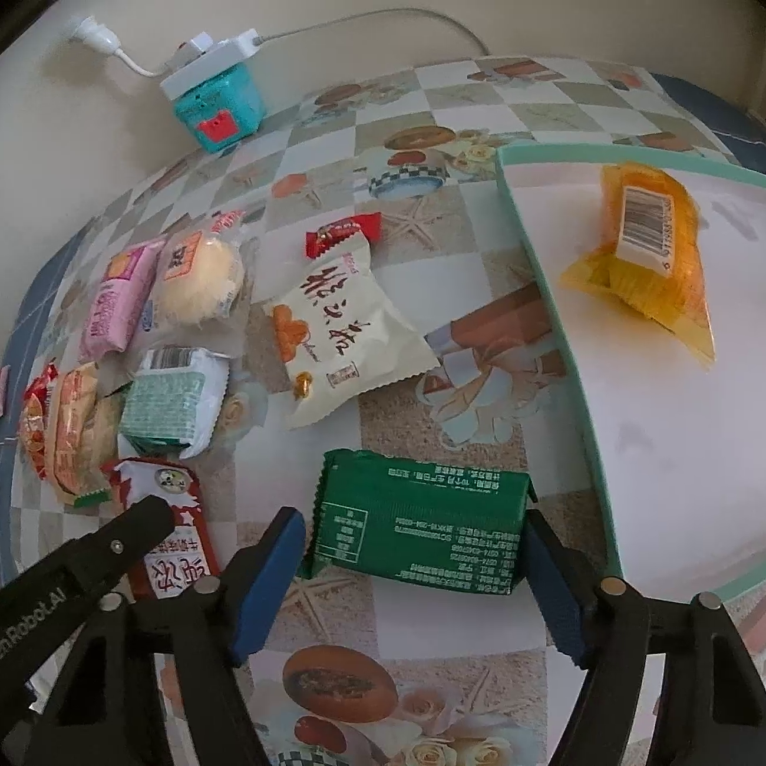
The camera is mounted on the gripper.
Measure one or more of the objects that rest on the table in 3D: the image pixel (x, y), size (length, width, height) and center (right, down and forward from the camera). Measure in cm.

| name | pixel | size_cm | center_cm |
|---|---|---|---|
| cream snack package | [339, 337] | [8.4, 6.3, 2.0] | [-2.1, -2.8, 16.6] |

